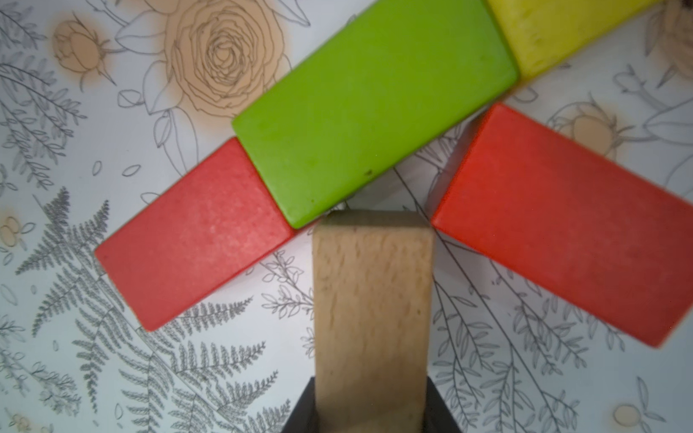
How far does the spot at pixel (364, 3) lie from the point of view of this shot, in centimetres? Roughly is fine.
9 centimetres

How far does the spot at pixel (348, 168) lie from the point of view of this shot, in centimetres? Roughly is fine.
7 centimetres

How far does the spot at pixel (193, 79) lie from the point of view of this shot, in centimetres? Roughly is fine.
11 centimetres

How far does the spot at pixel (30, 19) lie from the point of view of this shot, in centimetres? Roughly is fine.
12 centimetres

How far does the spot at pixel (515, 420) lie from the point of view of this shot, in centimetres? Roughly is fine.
10 centimetres

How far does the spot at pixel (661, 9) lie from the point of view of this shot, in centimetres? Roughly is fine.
7 centimetres

